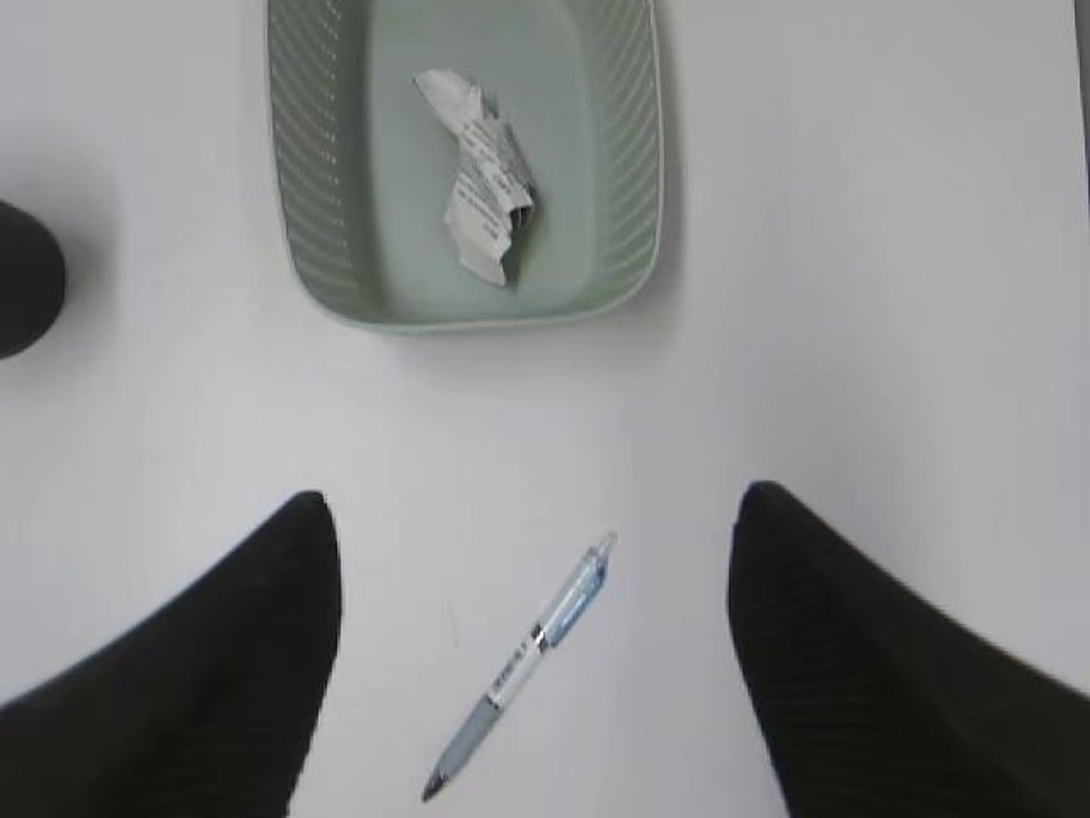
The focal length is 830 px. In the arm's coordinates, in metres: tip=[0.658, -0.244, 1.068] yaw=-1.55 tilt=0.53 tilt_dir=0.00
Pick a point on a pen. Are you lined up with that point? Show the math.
Pen: pixel (585, 583)
Spot straight below the gripper: (523, 488)
Gap right in the image ≈ 0.028 m
Gap up in the image ≈ -0.045 m
Image right, in the arm's axes = (cos(yaw), sin(yaw)) = (cos(-1.55), sin(-1.55)) = (0.021, -1.000)
Image up, in the arm's axes = (-sin(yaw), cos(yaw)) = (1.000, 0.021)
Move = gap right × image right + gap up × image up = 0.028 × (0.021, -1.000) + (-0.045) × (1.000, 0.021) = (-0.044, -0.029) m
Goal = tip + move = (0.658, -0.244) + (-0.044, -0.029) = (0.614, -0.273) m
Distance to move = √((-0.044)² + (-0.029)²) = 0.053 m
Lined up (within 0.02 m)? 0.053 ≥ 0.02, so no
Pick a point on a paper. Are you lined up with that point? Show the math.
Paper: pixel (489, 205)
Spot straight below the gripper: (523, 488)
Gap right in the image ≈ -0.015 m
Gap up in the image ≈ 0.130 m
Image right, in the arm's axes = (cos(yaw), sin(yaw)) = (cos(-1.55), sin(-1.55)) = (0.021, -1.000)
Image up, in the arm's axes = (-sin(yaw), cos(yaw)) = (1.000, 0.021)
Move = gap right × image right + gap up × image up = -0.015 × (0.021, -1.000) + 0.130 × (1.000, 0.021) = (0.130, 0.018) m
Goal = tip + move = (0.658, -0.244) + (0.130, 0.018) = (0.788, -0.226) m
Distance to move = √(0.130² + 0.018²) = 0.131 m
Lined up (within 0.02 m)? 0.131 ≥ 0.02, so no
